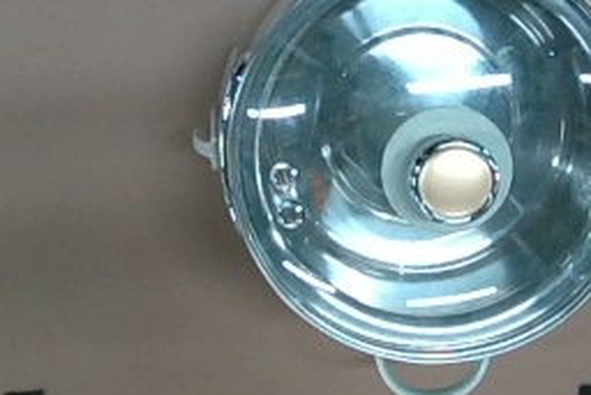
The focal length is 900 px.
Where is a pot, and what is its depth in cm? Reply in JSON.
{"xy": [428, 137], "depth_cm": 46.2}
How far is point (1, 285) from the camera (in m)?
0.624
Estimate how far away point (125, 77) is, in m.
0.613
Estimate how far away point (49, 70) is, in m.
0.609
